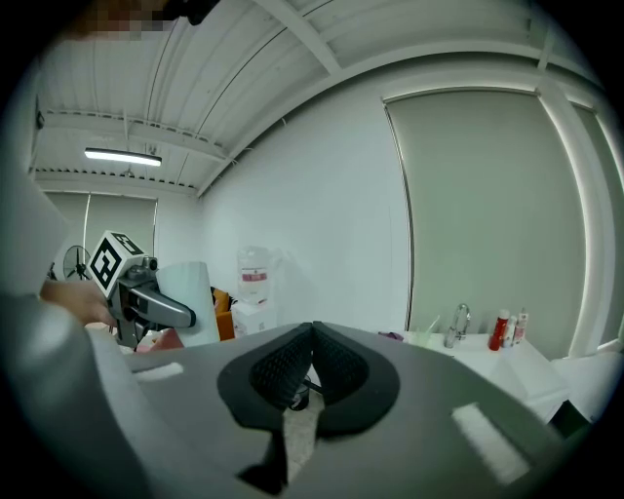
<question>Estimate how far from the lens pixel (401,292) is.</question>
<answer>Along the camera's viewing axis, pixel (401,292) is 729 mm out.</answer>
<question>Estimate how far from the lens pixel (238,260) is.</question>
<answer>Along the camera's viewing axis, pixel (238,260) is 1077 mm out.</answer>
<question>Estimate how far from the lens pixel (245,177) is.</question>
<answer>Along the camera's viewing axis, pixel (245,177) is 1742 mm out.</answer>
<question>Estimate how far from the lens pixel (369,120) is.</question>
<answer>Along the camera's viewing axis, pixel (369,120) is 824 mm out.</answer>
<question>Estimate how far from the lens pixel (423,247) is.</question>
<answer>Along the camera's viewing axis, pixel (423,247) is 786 mm out.</answer>
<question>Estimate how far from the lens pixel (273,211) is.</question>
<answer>Along the camera's viewing axis, pixel (273,211) is 1359 mm out.</answer>
